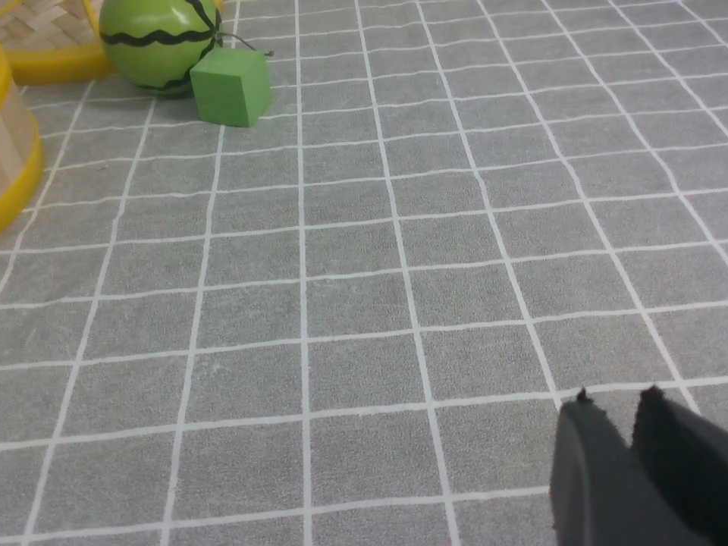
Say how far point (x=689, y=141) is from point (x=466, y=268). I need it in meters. Around 0.160 m
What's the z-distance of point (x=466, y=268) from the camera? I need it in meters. Around 0.316 m
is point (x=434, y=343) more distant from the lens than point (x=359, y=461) Yes
